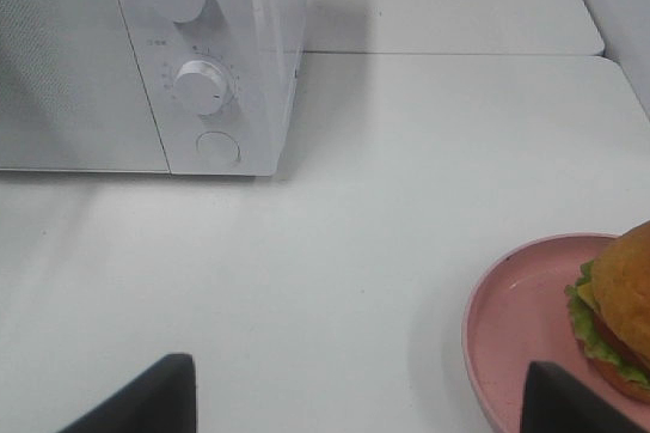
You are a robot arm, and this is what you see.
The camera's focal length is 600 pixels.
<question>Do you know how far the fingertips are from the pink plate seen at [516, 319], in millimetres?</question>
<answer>The fingertips are 313 mm from the pink plate seen at [516, 319].</answer>
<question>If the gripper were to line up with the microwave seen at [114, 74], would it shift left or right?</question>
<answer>The microwave seen at [114, 74]? left.</answer>
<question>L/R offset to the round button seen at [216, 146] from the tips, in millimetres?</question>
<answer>About 111 mm to the left, I think.</answer>
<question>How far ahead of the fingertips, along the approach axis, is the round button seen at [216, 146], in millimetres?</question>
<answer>379 mm from the fingertips.</answer>
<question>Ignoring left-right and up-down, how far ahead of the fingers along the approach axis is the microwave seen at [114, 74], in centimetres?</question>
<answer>The microwave seen at [114, 74]: 34.9 cm.</answer>
